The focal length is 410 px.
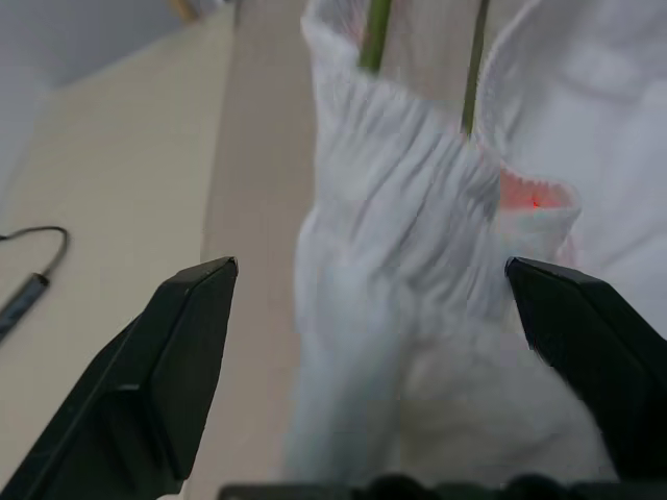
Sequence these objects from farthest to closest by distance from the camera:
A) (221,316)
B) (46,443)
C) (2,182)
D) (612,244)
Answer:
(2,182) → (612,244) → (221,316) → (46,443)

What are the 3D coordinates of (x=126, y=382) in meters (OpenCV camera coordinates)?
(-0.030, 0.019, 0.060)

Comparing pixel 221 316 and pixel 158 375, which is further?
pixel 221 316

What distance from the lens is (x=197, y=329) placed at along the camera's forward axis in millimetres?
77

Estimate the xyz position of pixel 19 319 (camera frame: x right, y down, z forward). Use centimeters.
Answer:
(-36.5, 8.0, 47.1)

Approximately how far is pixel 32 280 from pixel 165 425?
526mm

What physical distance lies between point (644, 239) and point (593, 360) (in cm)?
20.3

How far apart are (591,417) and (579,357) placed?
11mm

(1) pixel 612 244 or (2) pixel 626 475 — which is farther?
(1) pixel 612 244

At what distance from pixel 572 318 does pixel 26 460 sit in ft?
0.305

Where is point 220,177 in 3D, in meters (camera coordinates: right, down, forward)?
(-0.125, -0.081, 0.454)

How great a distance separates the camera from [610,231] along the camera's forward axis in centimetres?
23.8

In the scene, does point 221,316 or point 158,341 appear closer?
point 158,341

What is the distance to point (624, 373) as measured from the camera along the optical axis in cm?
6.7

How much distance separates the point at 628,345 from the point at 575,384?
1.8cm

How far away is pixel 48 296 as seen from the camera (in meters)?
0.477

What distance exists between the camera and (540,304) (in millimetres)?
93

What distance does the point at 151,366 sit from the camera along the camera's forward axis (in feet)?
0.203

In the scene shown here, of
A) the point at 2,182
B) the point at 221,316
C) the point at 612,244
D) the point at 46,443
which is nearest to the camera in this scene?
the point at 46,443

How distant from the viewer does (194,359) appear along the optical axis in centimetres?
7.5

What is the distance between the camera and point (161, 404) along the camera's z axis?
0.063m

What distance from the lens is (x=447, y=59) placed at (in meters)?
0.395
